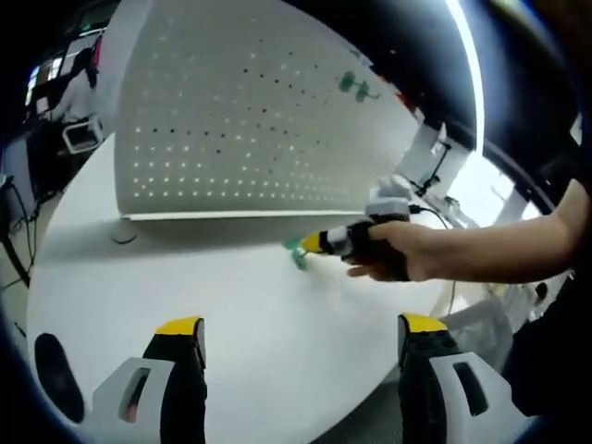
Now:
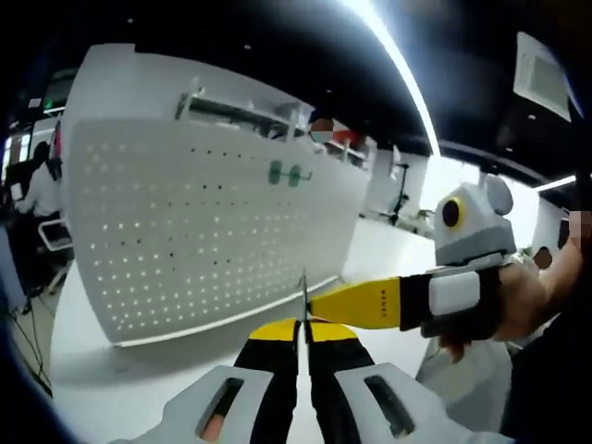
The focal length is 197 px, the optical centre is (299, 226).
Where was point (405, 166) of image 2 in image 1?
[447, 147]
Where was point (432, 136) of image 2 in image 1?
[480, 132]
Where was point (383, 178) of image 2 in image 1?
[422, 151]
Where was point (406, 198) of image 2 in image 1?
[437, 180]
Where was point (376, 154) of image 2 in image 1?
[421, 127]
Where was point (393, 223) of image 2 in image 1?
[420, 195]
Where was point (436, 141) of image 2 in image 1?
[482, 139]
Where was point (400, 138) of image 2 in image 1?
[449, 121]
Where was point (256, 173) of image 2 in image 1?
[330, 74]
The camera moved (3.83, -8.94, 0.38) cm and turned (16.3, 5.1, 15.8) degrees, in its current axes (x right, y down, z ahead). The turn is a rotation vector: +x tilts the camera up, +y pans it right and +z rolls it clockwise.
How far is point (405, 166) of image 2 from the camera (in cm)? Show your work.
In image 1: (447, 147)
Lens distortion: too large to triangulate
Estimated depth ≈ 204.4 cm
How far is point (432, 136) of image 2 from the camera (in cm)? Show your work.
In image 1: (480, 132)
Lens distortion: too large to triangulate
Estimated depth ≈ 317.3 cm
